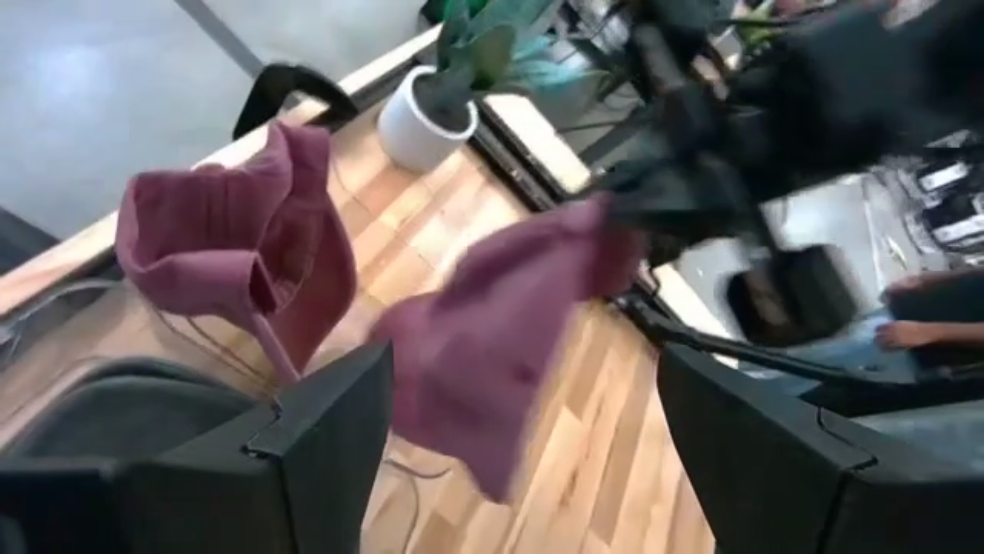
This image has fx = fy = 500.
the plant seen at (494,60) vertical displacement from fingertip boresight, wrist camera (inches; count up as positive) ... +4
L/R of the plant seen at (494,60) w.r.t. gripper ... left
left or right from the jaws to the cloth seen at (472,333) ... left
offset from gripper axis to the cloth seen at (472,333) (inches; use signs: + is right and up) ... (-1, -2)
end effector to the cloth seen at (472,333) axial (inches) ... 5
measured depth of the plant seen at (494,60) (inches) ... 18
